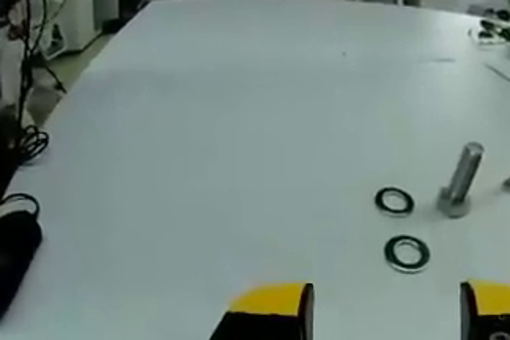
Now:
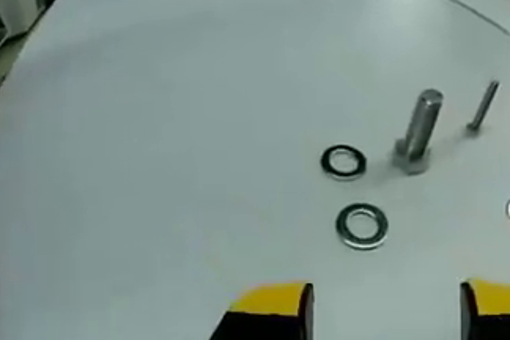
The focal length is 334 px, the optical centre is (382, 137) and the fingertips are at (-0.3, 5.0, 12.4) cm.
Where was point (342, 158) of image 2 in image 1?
[393, 198]
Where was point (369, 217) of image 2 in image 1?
[413, 247]
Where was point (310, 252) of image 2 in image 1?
[358, 272]
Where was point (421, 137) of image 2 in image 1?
[463, 183]
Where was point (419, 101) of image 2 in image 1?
[463, 152]
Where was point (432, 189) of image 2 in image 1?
[470, 230]
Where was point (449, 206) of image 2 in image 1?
[484, 246]
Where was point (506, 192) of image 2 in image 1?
out of view
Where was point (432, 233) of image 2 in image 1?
[467, 266]
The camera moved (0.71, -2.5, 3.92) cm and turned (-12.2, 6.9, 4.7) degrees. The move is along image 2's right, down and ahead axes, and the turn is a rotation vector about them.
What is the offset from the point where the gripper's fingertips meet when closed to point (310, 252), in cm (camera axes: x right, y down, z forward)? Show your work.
Match in image 1: (358, 272)
Lens distortion: small
Corrected for the turn = (358, 272) rotated by (12.2, -6.9, -4.7) degrees = (327, 199)
Parallax in y = 199 - 252 = -53 px
Pixels from centre = 199 - 137 = 62 px
Depth = (focal length * move down - pixels from centre * move ahead) / parallax = (334 * (-2.5) - 62 * 3.92) / (-53) = (-835 - 243.04) / (-53) = -1078.04 / (-53) = 20.3 cm
Right of the camera ~ -4.7 cm
Down from the camera ~ 7.5 cm
From the fingertips = (right, down, depth) - fingertips = (-4.7, 7.5, 20.3) - (-0.3, 5.0, 12.4) = (-4.4, 2.5, 7.9) cm
Would the fingertips close on that exact spot? no
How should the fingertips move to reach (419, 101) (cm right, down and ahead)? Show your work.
Match in image 1: (463, 152)
Lens distortion: small
Corrected for the turn = (463, 152) rotated by (12.2, -6.9, -4.7) degrees = (420, 76)
Parallax in y = 76 - 101 = -25 px
Pixels from centre = 76 - 137 = -61 px
Depth = (focal length * move down - pixels from centre * move ahead) / parallax = (334 * (-2.5) - (-61) * 3.92) / (-25) = (-835 - (-239.12)) / (-25) = -595.88 / (-25) = 23.8 cm
Right of the camera = (x - centre x) * depth / focal length = (419 - 382) * 23.8 / 334 = 2.6 cm
Down from the camera = (y - centre y) * depth / focal length = (101 - 137) * 23.8 / 334 = -2.6 cm
From the fingertips = (right, down, depth) - fingertips = (2.6, -2.6, 23.8) - (-0.3, 5.0, 12.4) = (2.9, -7.6, 11.4) cm
Would the fingertips close on that exact spot? no
